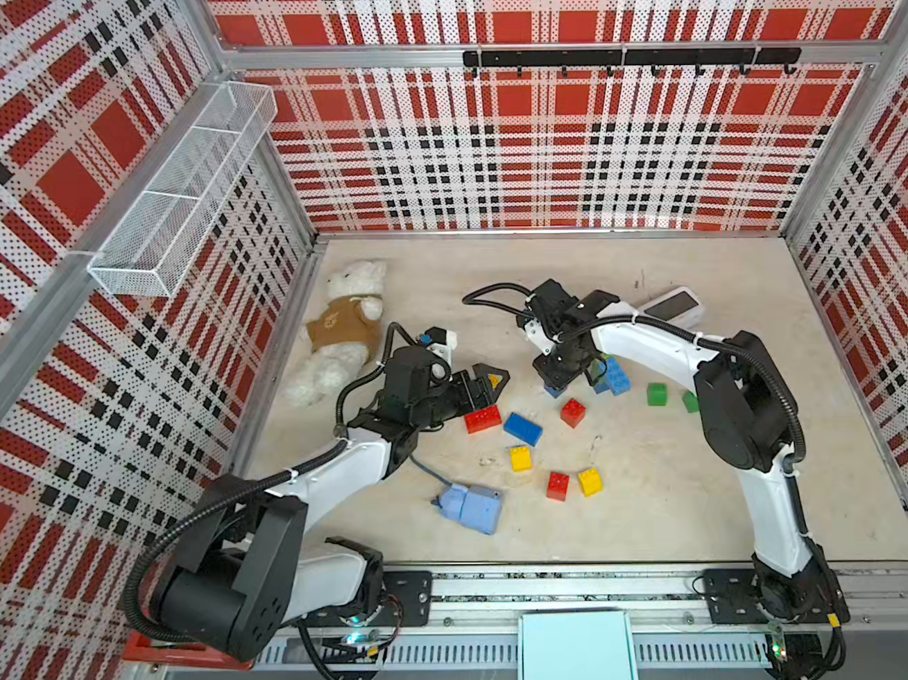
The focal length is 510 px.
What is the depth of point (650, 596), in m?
0.763
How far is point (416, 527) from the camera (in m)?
0.831
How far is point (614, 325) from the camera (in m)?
0.657
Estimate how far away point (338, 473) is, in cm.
53.5
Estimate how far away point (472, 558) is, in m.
0.780
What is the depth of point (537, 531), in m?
0.817
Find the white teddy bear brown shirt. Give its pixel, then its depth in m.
(341, 342), 0.934 m
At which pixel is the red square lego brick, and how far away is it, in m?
(558, 483), 0.824 m
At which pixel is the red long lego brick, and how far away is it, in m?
(479, 420), 0.913 m
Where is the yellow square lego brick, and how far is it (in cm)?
(520, 456), 86.8 cm
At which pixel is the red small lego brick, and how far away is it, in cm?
(572, 412), 90.2 cm
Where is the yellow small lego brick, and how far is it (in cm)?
(591, 481), 84.5 cm
